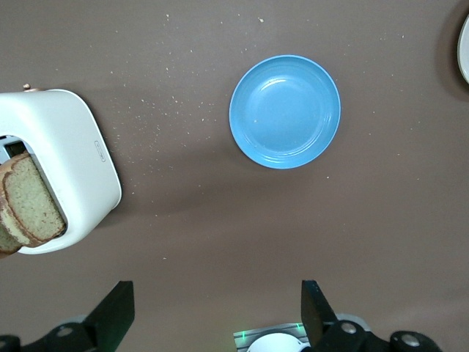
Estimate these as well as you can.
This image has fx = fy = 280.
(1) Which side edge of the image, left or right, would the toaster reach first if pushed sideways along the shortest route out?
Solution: left
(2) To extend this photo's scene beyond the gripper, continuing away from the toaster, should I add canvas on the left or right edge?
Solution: right
